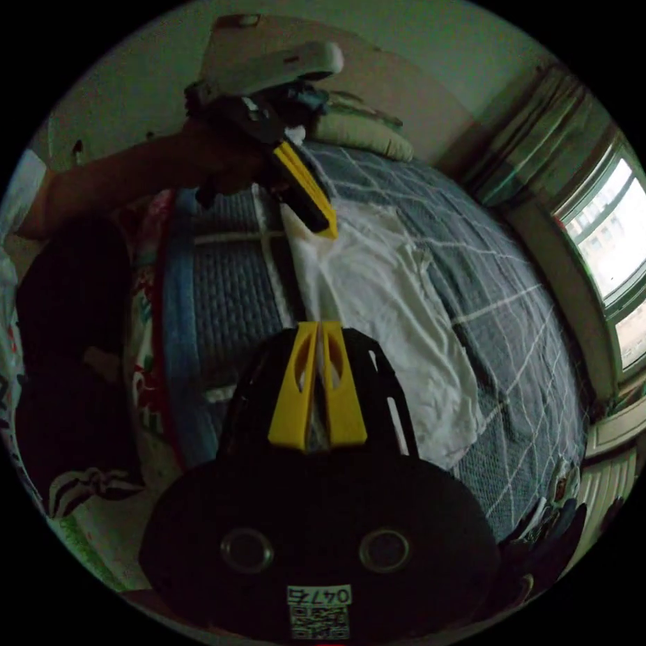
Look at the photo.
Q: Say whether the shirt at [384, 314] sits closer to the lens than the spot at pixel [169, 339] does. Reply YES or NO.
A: NO
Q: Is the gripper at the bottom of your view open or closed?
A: Closed, or nearly so
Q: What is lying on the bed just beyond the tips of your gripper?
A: A piece of white cloth that looks like a shirt is lying there.
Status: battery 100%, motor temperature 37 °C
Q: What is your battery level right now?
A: My battery level is 100%.
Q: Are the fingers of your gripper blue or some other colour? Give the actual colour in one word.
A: Yellow
